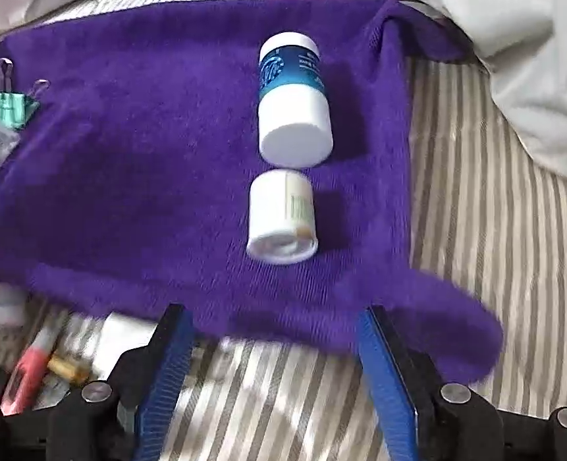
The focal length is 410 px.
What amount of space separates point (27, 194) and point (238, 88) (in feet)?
0.503

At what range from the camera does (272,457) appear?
0.148m

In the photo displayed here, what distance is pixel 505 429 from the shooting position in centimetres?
6.9

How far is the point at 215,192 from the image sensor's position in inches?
8.13

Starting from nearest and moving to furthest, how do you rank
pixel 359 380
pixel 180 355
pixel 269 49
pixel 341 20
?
1. pixel 180 355
2. pixel 359 380
3. pixel 269 49
4. pixel 341 20

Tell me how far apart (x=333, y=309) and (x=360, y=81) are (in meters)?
0.155

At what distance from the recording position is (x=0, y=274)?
164 mm

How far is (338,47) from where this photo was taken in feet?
0.796

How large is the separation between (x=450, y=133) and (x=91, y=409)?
0.221 m

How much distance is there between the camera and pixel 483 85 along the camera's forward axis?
233mm

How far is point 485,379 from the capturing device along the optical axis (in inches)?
5.97

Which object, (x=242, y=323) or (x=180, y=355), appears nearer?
(x=180, y=355)

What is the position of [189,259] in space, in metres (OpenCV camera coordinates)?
(-0.045, 0.014, 0.190)

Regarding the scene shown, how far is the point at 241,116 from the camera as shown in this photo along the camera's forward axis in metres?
0.229

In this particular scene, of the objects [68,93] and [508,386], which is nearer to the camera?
[508,386]

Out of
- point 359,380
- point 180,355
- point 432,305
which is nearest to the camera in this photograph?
point 180,355

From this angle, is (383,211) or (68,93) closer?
(383,211)

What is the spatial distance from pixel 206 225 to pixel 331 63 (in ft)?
0.438

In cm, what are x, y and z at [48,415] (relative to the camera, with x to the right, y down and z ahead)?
(-5.1, 4.1, 7.2)

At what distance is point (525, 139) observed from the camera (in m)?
0.199

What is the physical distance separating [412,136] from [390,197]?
7.4 centimetres

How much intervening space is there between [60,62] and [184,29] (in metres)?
0.116

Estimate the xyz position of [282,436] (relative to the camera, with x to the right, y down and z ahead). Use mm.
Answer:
(0, 85, 152)
